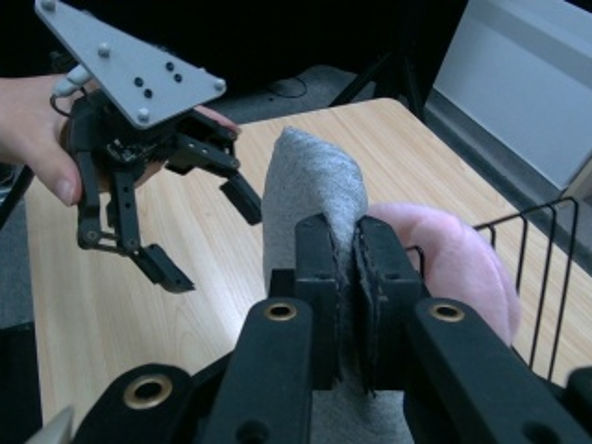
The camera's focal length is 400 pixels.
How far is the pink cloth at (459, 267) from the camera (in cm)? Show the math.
Real size ≈ 11.2 cm
Edge pixels: (409, 203), (513, 336)
Apparent size = √((513 − 409)² + (336 − 203)²) = 169 px
Distance = focal length × real size ÷ apparent size = 400 × 11.2 ÷ 169 = 26.5 cm
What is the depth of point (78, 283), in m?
0.414
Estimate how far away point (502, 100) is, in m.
1.548
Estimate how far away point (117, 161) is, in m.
0.244
